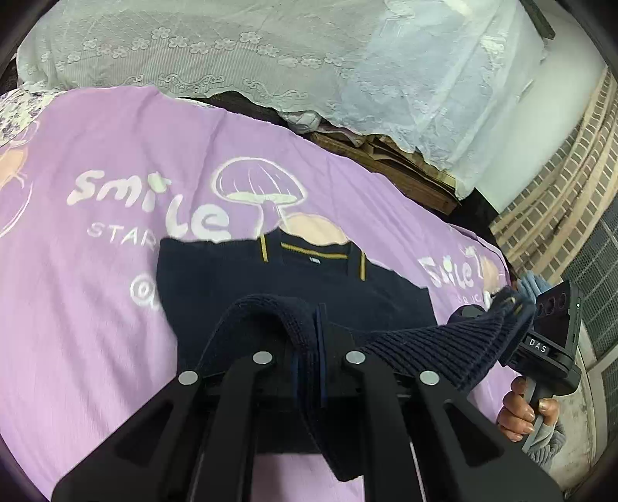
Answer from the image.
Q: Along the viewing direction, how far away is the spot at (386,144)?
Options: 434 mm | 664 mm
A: 664 mm
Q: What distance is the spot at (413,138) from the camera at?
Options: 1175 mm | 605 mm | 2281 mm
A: 605 mm
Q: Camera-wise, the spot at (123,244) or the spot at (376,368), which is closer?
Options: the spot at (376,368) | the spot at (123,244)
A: the spot at (376,368)
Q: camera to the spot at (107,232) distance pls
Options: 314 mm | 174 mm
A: 174 mm
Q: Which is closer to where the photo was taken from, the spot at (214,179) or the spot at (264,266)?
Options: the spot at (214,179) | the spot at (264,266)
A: the spot at (264,266)
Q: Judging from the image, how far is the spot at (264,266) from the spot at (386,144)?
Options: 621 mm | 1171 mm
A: 621 mm
